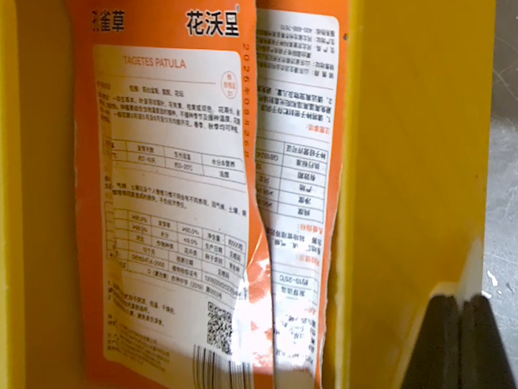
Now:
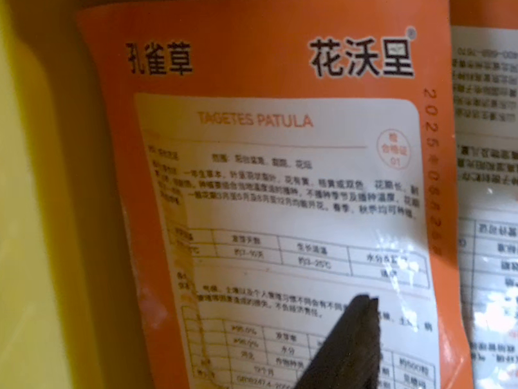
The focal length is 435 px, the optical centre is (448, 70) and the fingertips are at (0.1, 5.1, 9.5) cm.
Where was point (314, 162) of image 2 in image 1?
[185, 92]
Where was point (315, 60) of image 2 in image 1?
[189, 24]
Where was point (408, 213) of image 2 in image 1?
[235, 129]
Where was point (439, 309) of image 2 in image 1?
[249, 200]
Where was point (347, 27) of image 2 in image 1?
[207, 3]
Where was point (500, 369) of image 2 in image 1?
[294, 254]
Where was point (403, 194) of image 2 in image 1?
[233, 116]
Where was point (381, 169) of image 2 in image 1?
[222, 99]
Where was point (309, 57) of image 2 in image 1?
[186, 22]
